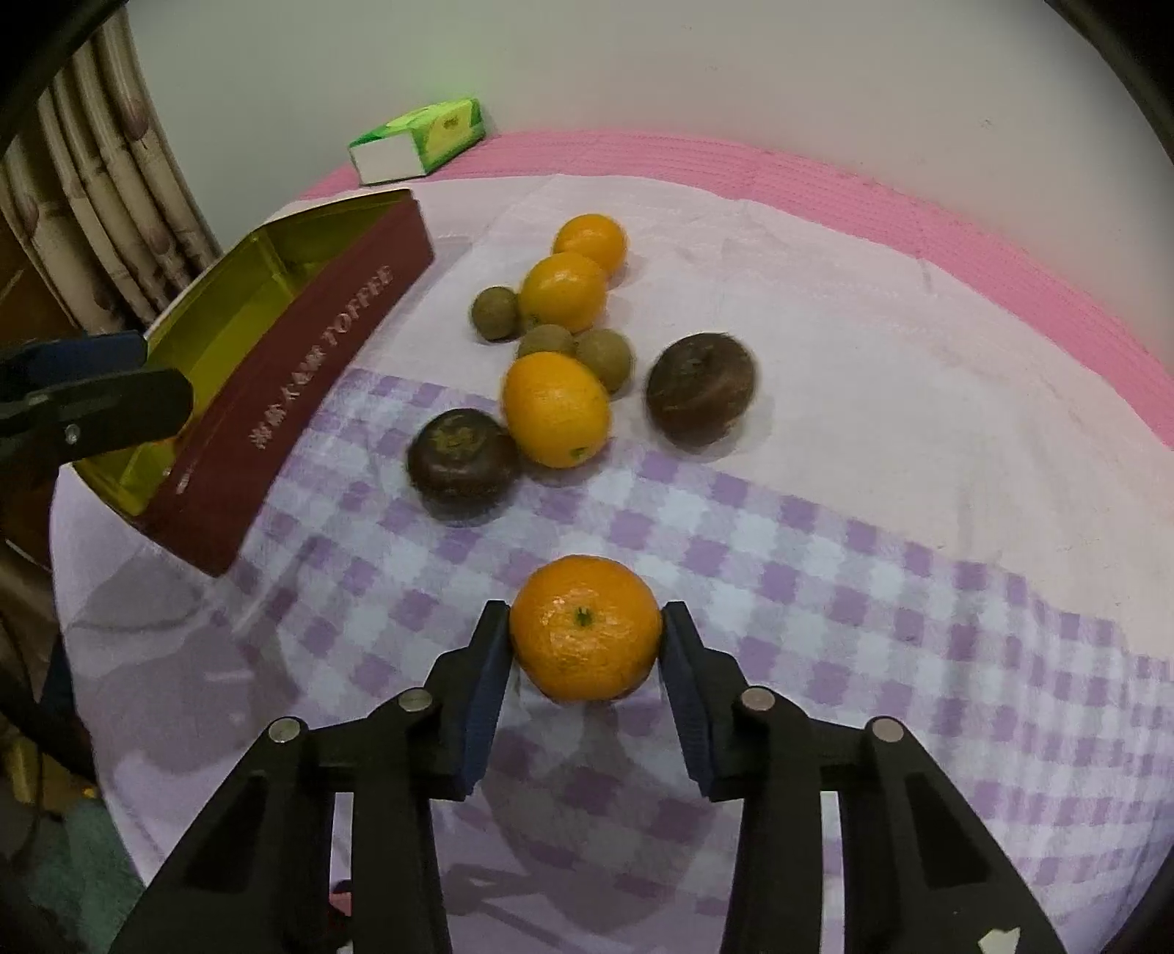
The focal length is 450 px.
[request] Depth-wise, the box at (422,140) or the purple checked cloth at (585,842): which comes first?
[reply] The purple checked cloth sits closer.
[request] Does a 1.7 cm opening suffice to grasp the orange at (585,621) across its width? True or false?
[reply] false
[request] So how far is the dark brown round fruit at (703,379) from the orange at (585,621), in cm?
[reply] Around 8.7 cm.
